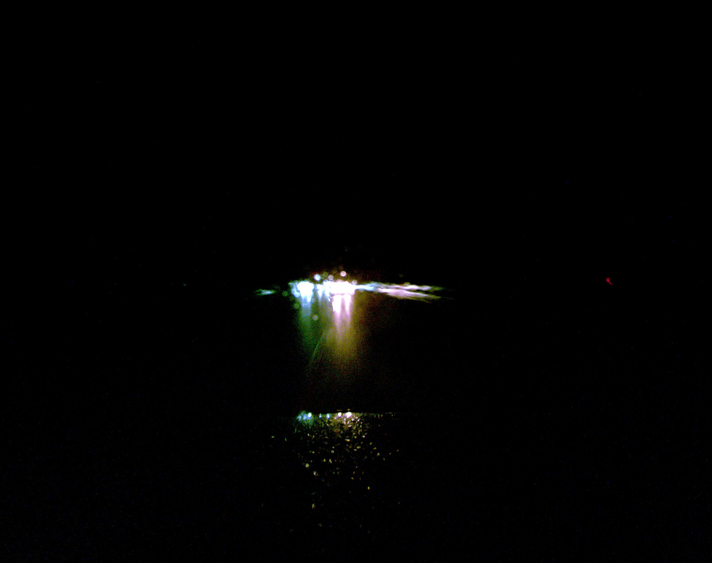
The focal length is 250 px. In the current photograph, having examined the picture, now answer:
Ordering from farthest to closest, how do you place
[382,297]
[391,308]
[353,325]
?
[382,297] → [391,308] → [353,325]

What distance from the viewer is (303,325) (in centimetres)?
1020

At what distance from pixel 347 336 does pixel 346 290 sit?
1010 inches

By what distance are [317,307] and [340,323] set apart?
734 centimetres

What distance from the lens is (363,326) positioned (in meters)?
9.38

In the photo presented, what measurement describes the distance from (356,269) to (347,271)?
2.65 m

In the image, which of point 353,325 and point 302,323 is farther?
point 302,323

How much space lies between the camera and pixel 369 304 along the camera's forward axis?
683 inches

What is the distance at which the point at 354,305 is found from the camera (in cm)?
1714

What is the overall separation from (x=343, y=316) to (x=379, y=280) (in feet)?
99.0

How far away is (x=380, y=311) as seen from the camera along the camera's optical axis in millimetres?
13301

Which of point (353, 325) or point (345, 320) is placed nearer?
point (353, 325)

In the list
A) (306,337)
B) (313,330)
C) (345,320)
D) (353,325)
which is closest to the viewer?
(306,337)

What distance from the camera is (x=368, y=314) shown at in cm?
1224

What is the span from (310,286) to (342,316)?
151 feet

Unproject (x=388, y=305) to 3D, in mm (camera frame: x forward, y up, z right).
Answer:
(15871, -1346, 1979)

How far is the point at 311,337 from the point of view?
779cm

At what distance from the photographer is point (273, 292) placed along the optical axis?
36306 mm

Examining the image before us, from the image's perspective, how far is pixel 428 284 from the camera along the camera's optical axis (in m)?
25.0

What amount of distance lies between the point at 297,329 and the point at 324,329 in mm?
1015

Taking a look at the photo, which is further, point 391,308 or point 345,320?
point 391,308

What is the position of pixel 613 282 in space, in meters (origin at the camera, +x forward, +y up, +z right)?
(59.01, 0.50, 60.53)

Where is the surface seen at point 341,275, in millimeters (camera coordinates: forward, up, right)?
(72849, 2565, -4722)
